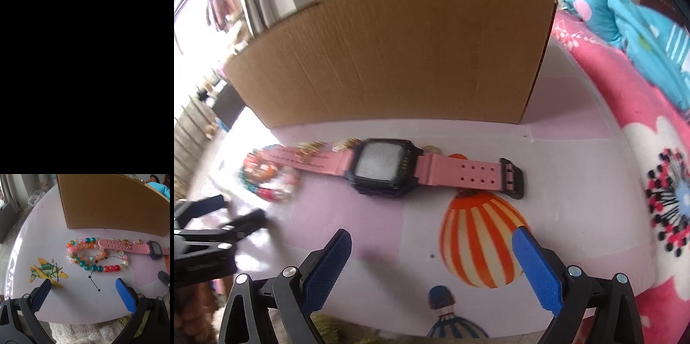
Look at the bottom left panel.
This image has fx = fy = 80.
camera to the pink watch at (132, 248) distance pls
Report lengths in millimetres. Leave out the unit.
Answer:
129
How far into the scene is the large cardboard box at (109, 204), counting from the camera? Report lengths in millimetres. Leave out the unit.
Answer:
101
Do you think point (51, 279) or the table at (43, 232) is closer to the camera?
Answer:
point (51, 279)
In this picture, how far from the camera is point (42, 296)? Report lengths in millimetres. Leave out the unit.
Answer:
78
Point (17, 263) and the pink watch at (132, 248): distance? Report lengths in millimetres. Leave out the unit.
Answer:
227
From where this photo was taken, how far away is point (17, 263)? Report lengths in millimetres. Leave out the unit.
Answer:
120
i need the depth for point (78, 244)
Report lengths in millimetres. Leave out the unit.
Answer:
131
Distance of point (89, 213) from the lens? Report lengths in millimetres. Leave out the unit.
Answer:
118
